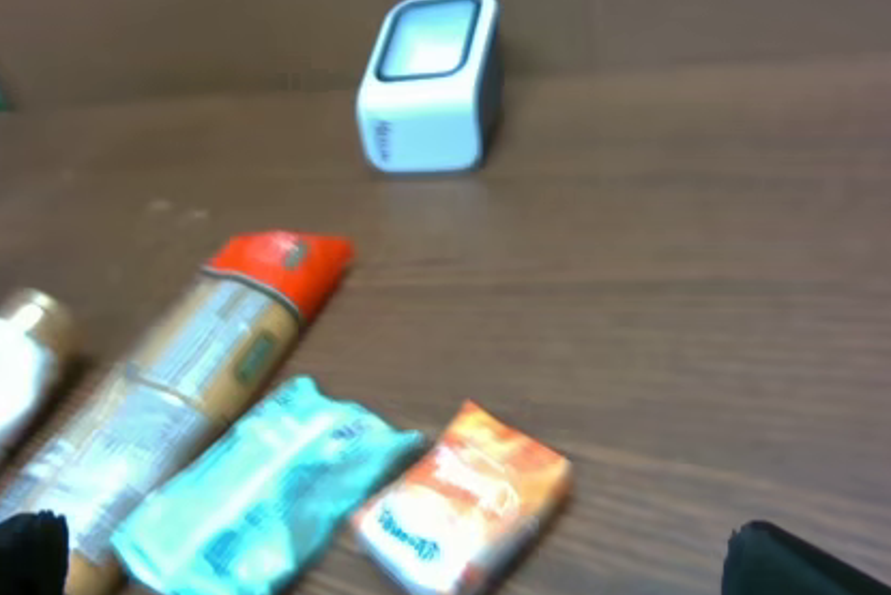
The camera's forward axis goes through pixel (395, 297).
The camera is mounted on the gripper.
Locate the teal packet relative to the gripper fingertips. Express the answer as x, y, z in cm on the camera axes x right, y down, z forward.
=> (-6.7, 5.8, 17.5)
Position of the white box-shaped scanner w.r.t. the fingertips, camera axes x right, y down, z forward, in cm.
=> (2.3, -16.6, 38.3)
